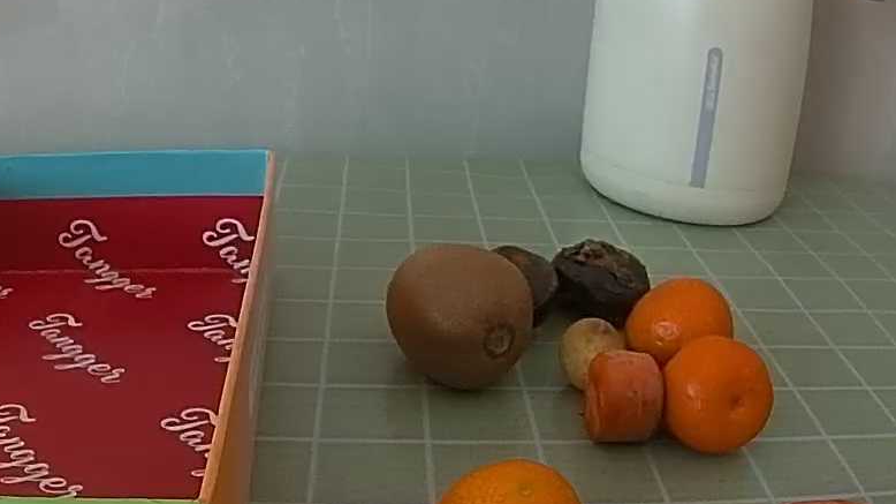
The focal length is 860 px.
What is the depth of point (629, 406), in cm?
27.2
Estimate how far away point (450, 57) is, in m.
0.552
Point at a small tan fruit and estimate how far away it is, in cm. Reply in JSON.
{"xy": [587, 336], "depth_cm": 30.8}
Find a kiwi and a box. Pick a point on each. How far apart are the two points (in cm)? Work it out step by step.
Kiwi: pixel (460, 305), depth ≈ 29.5 cm
Box: pixel (17, 356), depth ≈ 31.7 cm
Difference in the image plane ≈ 17.3 cm
Depth difference = 31.7 − 29.5 = 2.2 cm
Straight-line distance = √(difference in the image plane² + depth difference²) = √(17.3² + 2.2²) = 17.4 cm
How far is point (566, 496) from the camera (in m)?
0.215
